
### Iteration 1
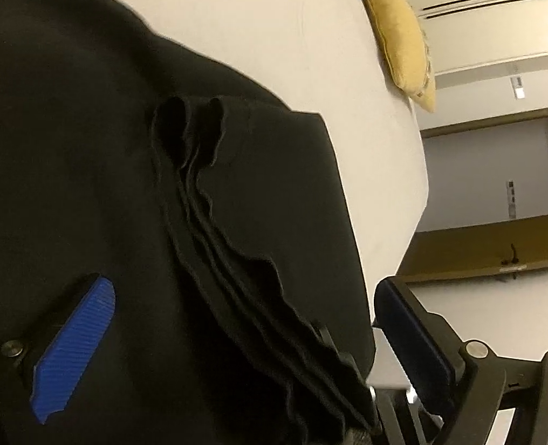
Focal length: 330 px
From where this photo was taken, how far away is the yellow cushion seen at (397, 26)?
approx. 0.75 m

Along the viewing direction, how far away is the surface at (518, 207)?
approx. 2.48 m


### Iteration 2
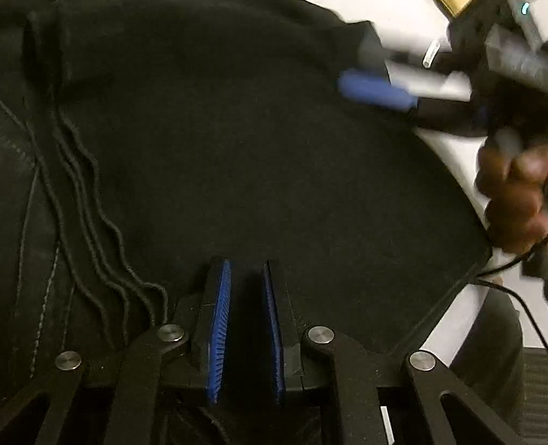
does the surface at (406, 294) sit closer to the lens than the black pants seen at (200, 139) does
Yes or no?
no

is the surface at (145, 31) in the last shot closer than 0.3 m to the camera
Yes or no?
yes

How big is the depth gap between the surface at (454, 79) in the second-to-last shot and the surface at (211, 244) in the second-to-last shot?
approx. 2.07 m

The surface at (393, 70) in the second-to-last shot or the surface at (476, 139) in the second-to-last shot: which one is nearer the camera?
the surface at (393, 70) in the second-to-last shot

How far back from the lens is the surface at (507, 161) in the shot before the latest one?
approx. 2.40 m

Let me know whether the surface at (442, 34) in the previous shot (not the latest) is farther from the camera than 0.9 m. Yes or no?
yes

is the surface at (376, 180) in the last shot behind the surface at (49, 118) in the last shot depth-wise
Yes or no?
yes

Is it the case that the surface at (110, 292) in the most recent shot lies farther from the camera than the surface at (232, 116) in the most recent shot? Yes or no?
no

